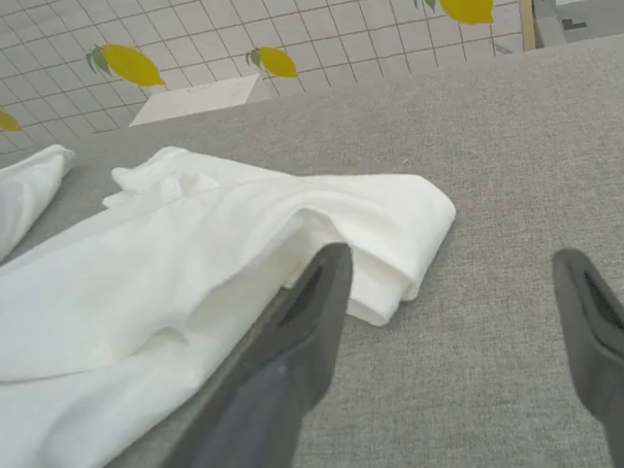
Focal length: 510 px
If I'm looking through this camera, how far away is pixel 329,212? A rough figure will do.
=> About 20 cm
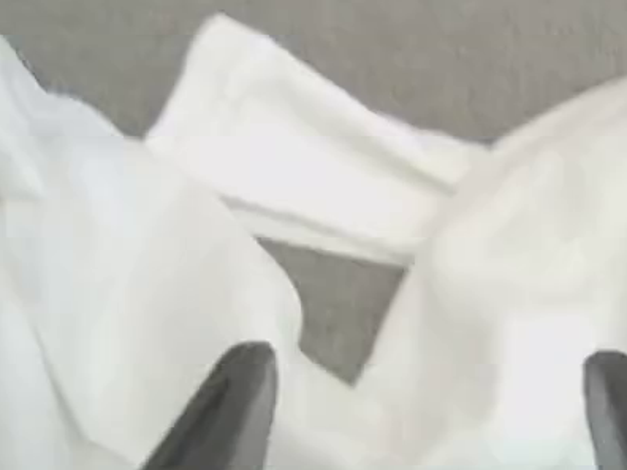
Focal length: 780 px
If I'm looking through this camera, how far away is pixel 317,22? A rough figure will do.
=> About 23 cm
